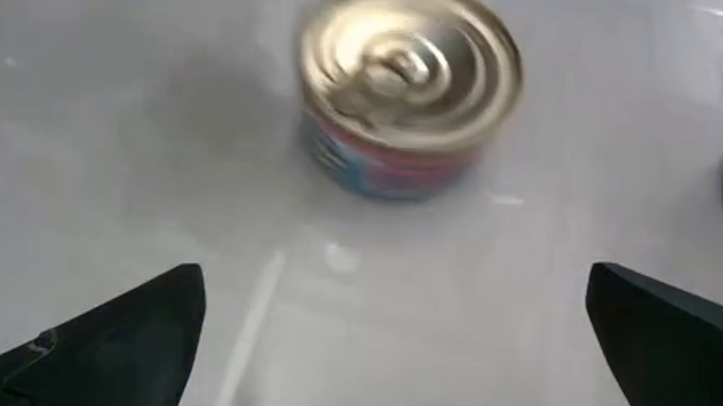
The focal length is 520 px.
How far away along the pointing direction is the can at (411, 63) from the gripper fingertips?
10.8 cm

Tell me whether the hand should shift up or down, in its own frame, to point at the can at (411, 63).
up

